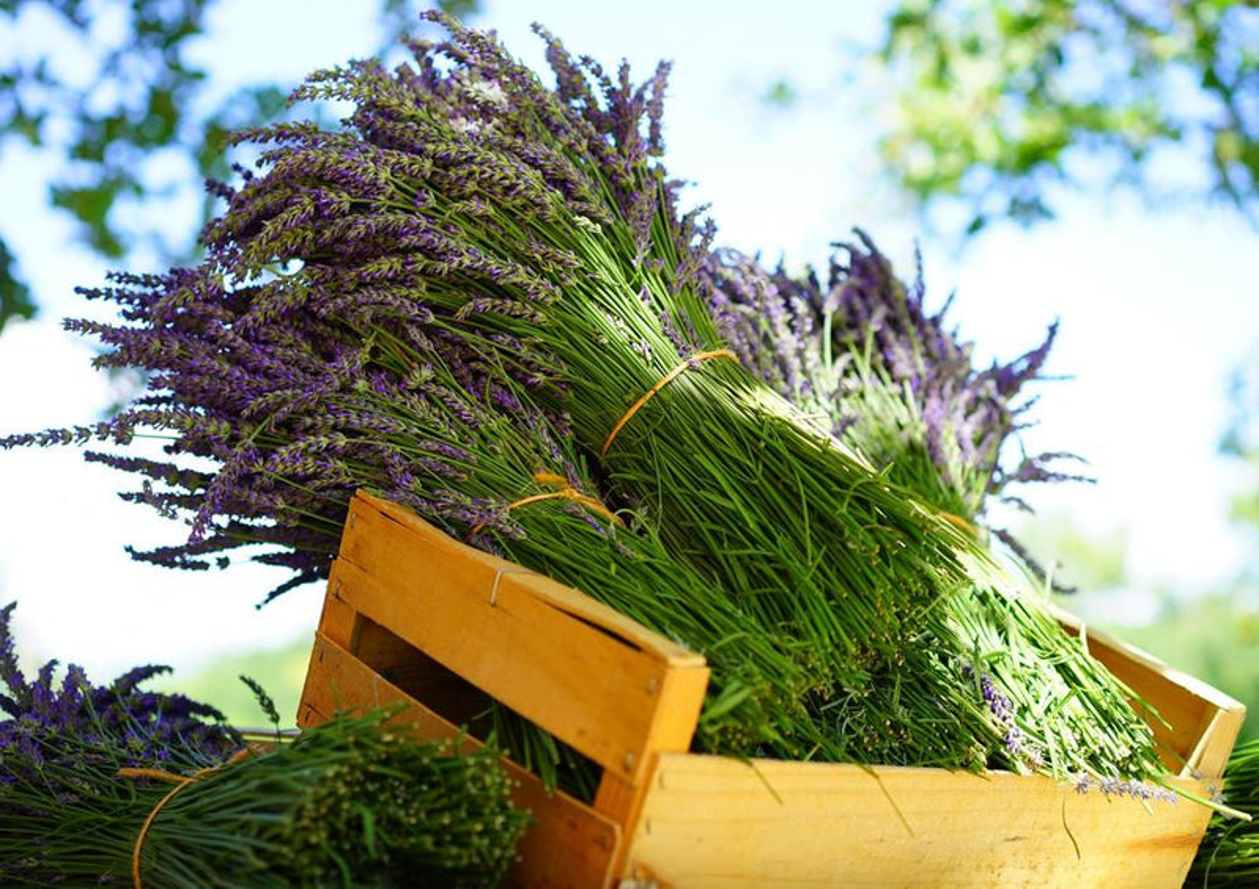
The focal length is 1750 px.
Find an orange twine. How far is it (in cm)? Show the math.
Pixel: (557, 496)
Edges: (472, 529), (611, 510)
Span in the image = √((611 − 472)² + (529 − 510)²) = 140 px
Actual span ≈ 7.6 cm
Distance = focal length × actual span ÷ span in the image = 1750 × 7.6 ÷ 140 = 95.0 cm
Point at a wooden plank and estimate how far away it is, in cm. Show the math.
Pixel: (523, 641)
Edges: (343, 543), (693, 732)
Span in the image = √((693 − 343)² + (732 − 543)²) = 398 px
Actual span ≈ 19.5 cm
Distance = focal length × actual span ÷ span in the image = 1750 × 19.5 ÷ 398 = 85.7 cm
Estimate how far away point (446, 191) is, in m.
1.02
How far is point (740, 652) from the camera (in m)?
0.86
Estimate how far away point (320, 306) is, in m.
1.01
